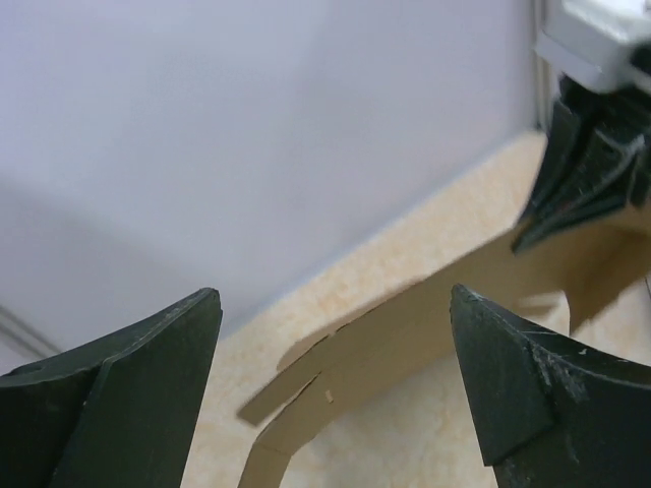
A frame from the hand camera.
Q: If you stretched a string from the spot at pixel [506, 114] straight to the spot at pixel [371, 239], how long would it be, in centimeters?
A: 46.6 centimeters
Q: what depth is the spot at pixel [150, 406] at
Report lengths in centimeters.
A: 9.4 centimeters
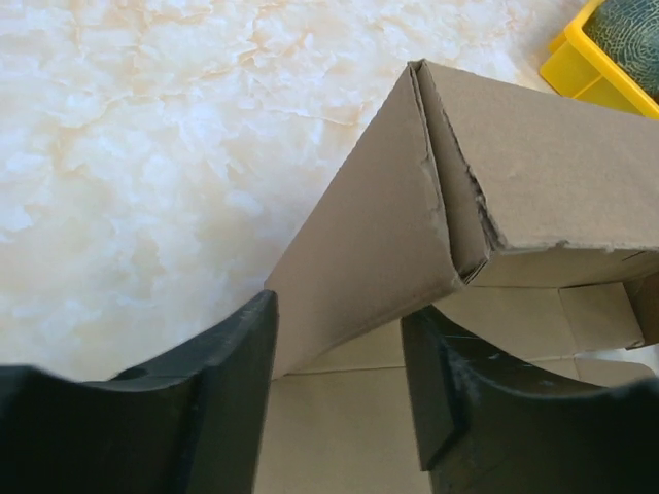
Q: If you stretched a string from the spot at pixel [407, 252] straight to the spot at pixel [117, 177], how long would it be, in centimeters?
A: 21.5 centimeters
Q: what depth is the spot at pixel [219, 45] at
Report lengths in centimeters.
A: 31.1 centimeters
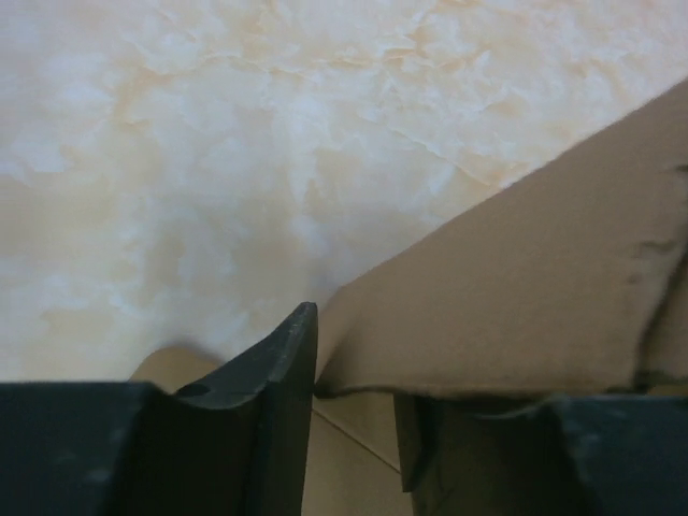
Q: If you stretched a string from the spot at pixel [313, 309] straight to the spot at pixel [357, 242], how long would it be, in centimeters?
A: 9.5 centimeters
Q: what depth is the spot at pixel [328, 210] at
Report lengths in centimeters.
A: 22.6 centimeters
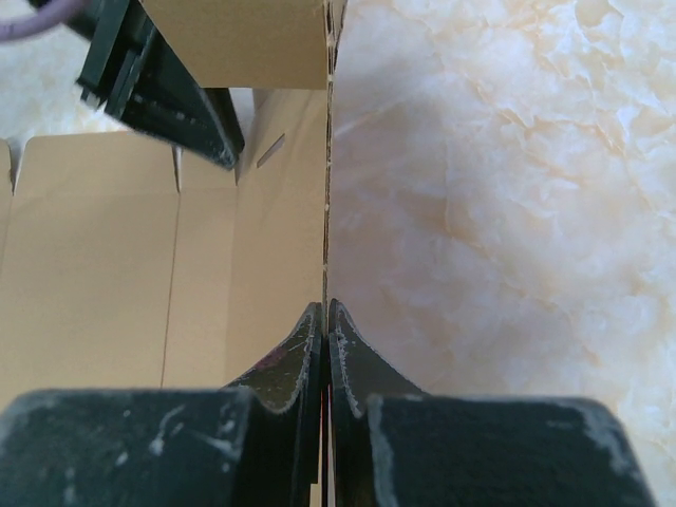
Q: If you stretched a string from the spot at pixel [286, 64] straight to the spot at pixel [144, 15], how long would it be, in centimeters?
A: 12.6 centimeters
Q: what depth is the spot at pixel [286, 64] at
Report lengths in centimeters.
A: 16.0 centimeters
